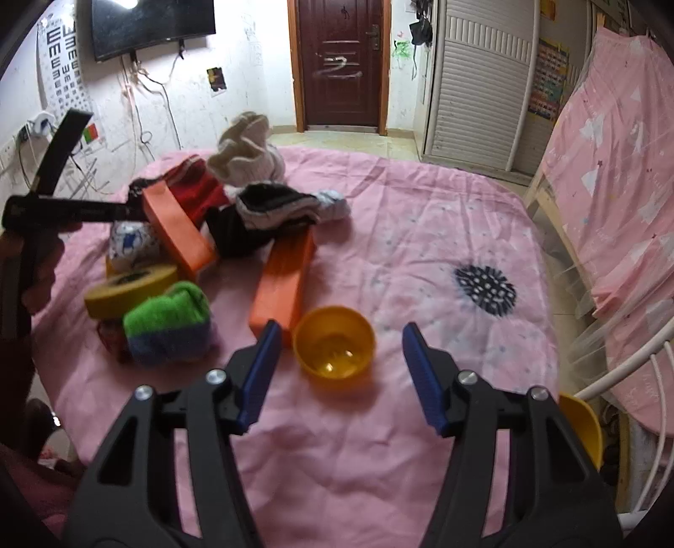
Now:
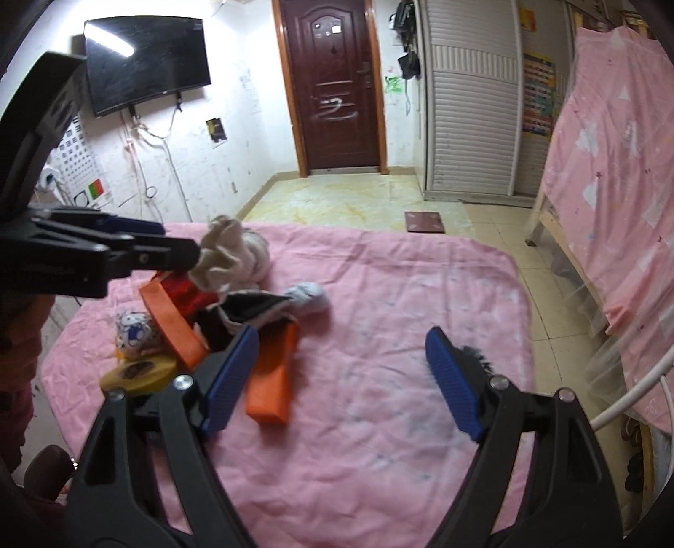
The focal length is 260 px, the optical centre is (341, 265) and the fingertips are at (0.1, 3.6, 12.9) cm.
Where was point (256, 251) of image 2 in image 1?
[275, 158]
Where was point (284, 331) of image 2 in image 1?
[304, 237]
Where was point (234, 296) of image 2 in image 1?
[256, 186]
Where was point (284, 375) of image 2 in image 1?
[301, 282]
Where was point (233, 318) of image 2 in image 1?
[252, 207]
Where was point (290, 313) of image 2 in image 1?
[314, 212]
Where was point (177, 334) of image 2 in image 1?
[181, 235]
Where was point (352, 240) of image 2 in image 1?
[370, 163]
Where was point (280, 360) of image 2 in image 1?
[296, 265]
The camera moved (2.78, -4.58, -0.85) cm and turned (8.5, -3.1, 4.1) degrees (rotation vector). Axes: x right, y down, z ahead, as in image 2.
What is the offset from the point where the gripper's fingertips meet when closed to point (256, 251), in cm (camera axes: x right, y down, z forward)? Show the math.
Match in image 1: (275, 158)
Lens distortion: too large to triangulate
Estimated depth ≈ 24.3 cm
Right of the camera ≈ -8.3 cm
Down from the camera ≈ -1.4 cm
From the fingertips = (right, down, depth) − fingertips = (-8.3, -1.4, 24.3) − (0.1, 3.6, 12.9) = (-8.4, -5.0, 11.4) cm
Between the fingers? no
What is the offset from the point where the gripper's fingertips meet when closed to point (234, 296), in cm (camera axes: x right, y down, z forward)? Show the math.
Match in image 1: (256, 186)
Lens distortion: too large to triangulate
Estimated depth ≈ 17.0 cm
Right of the camera ≈ -7.5 cm
Down from the camera ≈ 2.2 cm
From the fingertips = (right, down, depth) − fingertips = (-7.5, 2.2, 17.0) − (0.1, 3.6, 12.9) = (-7.6, -1.4, 4.1) cm
Between the fingers? no
